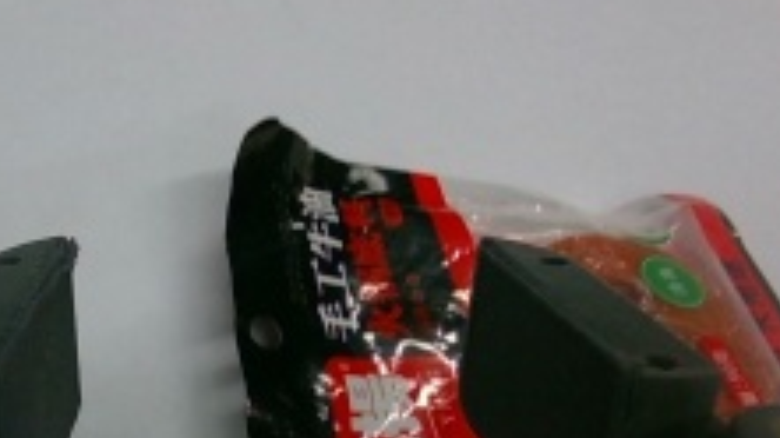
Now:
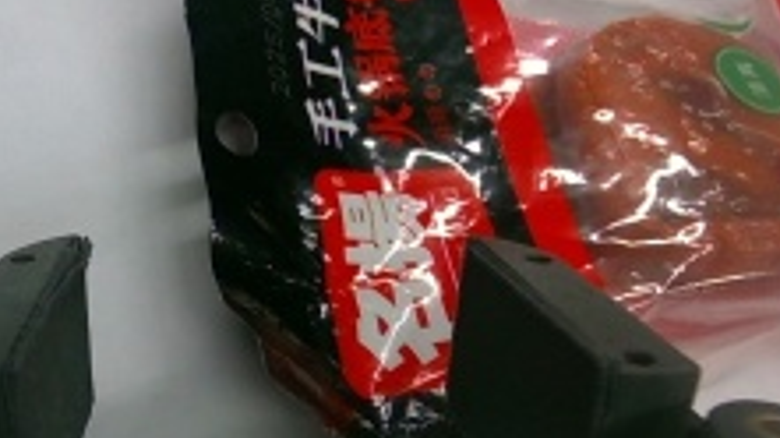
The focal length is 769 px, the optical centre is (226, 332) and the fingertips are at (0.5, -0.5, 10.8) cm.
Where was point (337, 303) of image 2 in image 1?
out of view
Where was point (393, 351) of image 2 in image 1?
out of view
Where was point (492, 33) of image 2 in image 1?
[462, 249]
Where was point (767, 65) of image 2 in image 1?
[685, 269]
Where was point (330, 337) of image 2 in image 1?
out of view
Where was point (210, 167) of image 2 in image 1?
[245, 358]
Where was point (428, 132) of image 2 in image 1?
[415, 327]
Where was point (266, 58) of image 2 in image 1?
[287, 275]
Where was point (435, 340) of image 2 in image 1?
out of view
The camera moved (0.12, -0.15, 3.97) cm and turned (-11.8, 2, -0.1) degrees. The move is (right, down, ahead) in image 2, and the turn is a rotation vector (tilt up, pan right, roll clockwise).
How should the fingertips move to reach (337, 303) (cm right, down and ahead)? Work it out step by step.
Same point in image 1: out of view, so can't triangulate
Estimated depth: about 12.0 cm
Right of the camera = (x - centre x) * depth / focal length = (337 - 226) * 12.0 / 769 = 1.7 cm
Down from the camera = (y - centre y) * depth / focal length = (303 - 332) * 12.0 / 769 = -0.5 cm
From the fingertips = (right, down, depth) - fingertips = (1.7, -0.5, 12.0) - (0.5, -0.5, 10.8) = (1.2, 0.0, 1.2) cm
Between the fingers? maybe
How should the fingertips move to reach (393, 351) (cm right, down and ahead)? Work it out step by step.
Same point in image 1: out of view, so can't triangulate
Estimated depth: about 12.1 cm
Right of the camera = (x - centre x) * depth / focal length = (393 - 226) * 12.1 / 769 = 2.6 cm
Down from the camera = (y - centre y) * depth / focal length = (351 - 332) * 12.1 / 769 = 0.3 cm
From the fingertips = (right, down, depth) - fingertips = (2.6, 0.3, 12.1) - (0.5, -0.5, 10.8) = (2.1, 0.8, 1.3) cm
Between the fingers? maybe
